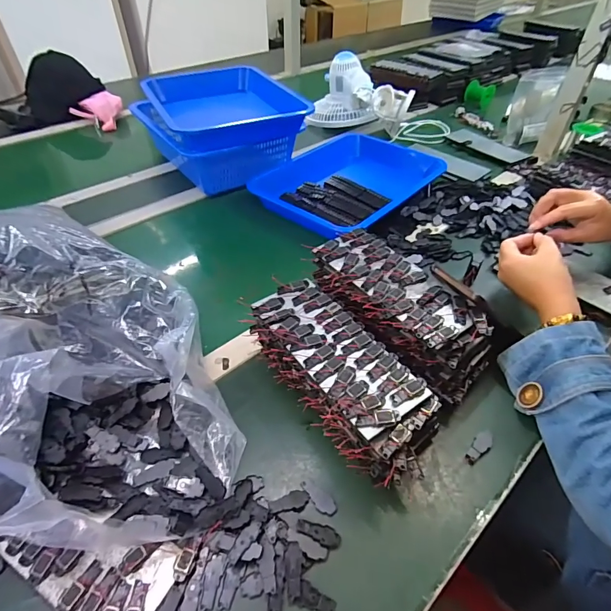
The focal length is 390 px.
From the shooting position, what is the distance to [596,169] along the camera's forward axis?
76.4 cm

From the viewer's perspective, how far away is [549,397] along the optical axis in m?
0.408

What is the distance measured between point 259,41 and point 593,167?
196.6 cm

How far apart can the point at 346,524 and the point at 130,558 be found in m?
0.186

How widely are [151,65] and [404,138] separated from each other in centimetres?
147.9

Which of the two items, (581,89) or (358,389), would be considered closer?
(358,389)

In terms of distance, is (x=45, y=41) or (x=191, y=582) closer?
(x=191, y=582)

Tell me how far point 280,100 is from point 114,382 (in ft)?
2.512

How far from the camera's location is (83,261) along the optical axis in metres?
0.451

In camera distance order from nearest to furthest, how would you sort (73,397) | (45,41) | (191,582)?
1. (191,582)
2. (73,397)
3. (45,41)

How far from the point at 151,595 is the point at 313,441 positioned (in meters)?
0.187

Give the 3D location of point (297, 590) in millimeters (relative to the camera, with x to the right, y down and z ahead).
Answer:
(-7, 230, 314)

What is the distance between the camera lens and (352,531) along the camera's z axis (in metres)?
0.348

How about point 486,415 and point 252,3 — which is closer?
point 486,415

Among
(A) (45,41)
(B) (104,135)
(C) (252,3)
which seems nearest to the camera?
(B) (104,135)

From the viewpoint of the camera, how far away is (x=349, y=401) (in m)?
0.349

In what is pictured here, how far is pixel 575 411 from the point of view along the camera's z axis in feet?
1.282

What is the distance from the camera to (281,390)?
455mm

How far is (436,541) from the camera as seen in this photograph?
34.5 centimetres

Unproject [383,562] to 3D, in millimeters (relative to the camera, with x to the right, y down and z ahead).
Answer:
(67, 221, 333)

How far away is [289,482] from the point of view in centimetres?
37.8

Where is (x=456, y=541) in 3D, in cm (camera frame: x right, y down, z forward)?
(13.4, 21.0, 34.6)

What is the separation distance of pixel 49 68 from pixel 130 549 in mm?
1192
